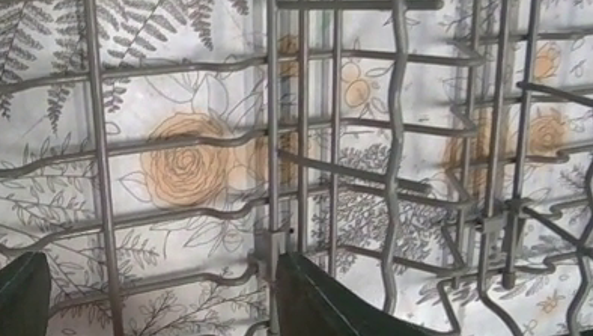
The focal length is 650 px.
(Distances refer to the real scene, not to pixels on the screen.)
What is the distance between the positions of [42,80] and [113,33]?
3.2cm

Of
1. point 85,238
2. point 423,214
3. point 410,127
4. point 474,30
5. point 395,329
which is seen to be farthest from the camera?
point 423,214

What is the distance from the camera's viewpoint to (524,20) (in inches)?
12.68

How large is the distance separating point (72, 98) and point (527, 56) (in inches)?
8.10

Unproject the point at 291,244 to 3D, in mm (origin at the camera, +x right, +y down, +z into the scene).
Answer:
(-3, 34, 287)

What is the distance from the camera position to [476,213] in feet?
1.109

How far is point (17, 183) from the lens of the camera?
22.3 cm

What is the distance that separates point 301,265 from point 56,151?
13.2 centimetres

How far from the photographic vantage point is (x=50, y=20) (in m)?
0.216

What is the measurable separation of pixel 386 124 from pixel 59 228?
13.7 centimetres

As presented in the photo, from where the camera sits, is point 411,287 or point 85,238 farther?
point 411,287

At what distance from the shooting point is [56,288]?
0.240m

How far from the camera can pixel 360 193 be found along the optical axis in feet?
0.985

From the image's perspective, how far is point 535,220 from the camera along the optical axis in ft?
1.172

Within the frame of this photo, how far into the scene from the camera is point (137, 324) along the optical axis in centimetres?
26.2

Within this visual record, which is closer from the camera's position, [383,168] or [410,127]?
[410,127]

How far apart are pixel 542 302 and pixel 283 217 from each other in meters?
0.176

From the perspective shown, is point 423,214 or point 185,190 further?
point 423,214

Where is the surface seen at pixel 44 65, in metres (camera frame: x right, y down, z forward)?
(-0.089, -0.036, 0.218)

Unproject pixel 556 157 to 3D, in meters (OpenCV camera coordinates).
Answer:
(0.122, -0.005, 0.339)

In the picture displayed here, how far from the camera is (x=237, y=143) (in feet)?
0.810

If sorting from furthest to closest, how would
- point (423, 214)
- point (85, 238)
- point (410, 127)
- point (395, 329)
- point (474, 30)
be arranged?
point (423, 214), point (474, 30), point (410, 127), point (85, 238), point (395, 329)

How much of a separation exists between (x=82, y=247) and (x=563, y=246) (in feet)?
0.857
